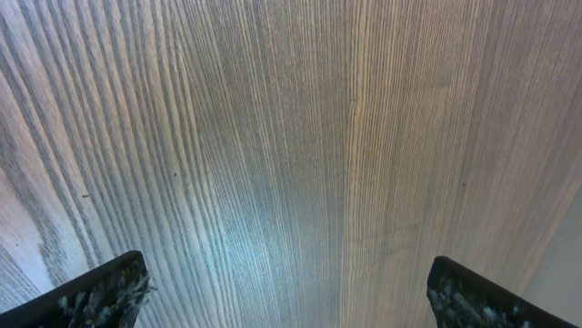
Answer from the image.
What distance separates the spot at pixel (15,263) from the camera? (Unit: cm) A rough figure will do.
Approximately 22 centimeters.
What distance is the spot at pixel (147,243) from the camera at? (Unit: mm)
Approximately 245 millimeters.
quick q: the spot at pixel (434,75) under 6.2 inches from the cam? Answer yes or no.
No.
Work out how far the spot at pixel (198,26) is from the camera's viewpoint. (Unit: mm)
Approximately 183 millimeters.
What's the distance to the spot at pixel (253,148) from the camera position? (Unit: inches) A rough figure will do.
Approximately 9 inches.
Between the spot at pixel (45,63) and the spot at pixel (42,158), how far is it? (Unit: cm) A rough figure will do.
Approximately 6 centimeters.
